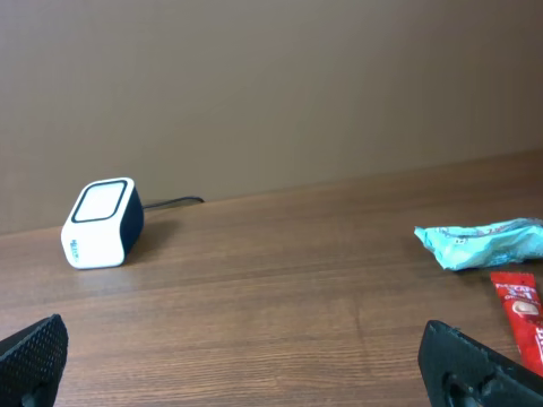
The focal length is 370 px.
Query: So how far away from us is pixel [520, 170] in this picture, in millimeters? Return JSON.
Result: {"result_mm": 575}
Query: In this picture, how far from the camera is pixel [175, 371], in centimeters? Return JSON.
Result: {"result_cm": 32.2}
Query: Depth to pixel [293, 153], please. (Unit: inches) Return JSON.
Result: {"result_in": 24.1}
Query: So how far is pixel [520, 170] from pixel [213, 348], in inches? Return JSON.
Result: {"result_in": 20.5}
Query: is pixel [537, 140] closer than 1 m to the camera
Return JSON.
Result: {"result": true}
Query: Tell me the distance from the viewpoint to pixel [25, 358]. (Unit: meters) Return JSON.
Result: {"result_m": 0.074}
